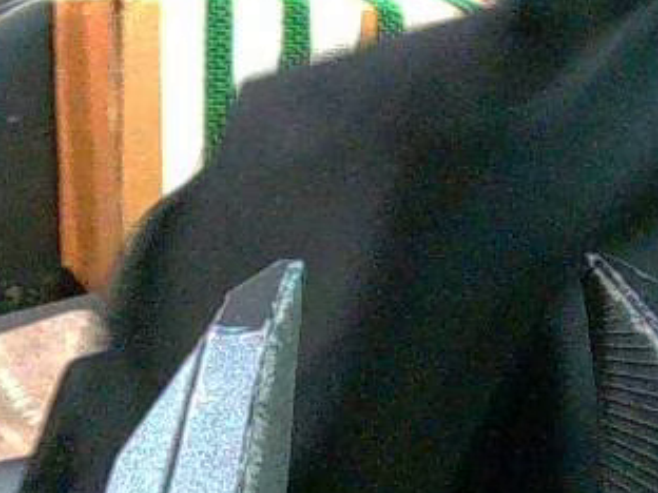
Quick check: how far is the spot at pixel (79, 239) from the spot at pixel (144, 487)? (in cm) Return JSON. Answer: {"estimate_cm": 39.4}
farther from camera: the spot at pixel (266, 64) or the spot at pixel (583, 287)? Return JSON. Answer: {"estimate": "spot at pixel (266, 64)"}
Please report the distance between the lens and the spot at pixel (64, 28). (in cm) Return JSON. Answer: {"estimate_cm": 42.6}
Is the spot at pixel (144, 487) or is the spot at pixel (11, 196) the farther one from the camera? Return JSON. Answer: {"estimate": "spot at pixel (11, 196)"}
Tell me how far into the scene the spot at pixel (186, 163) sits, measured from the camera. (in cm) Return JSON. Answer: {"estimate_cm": 38.7}
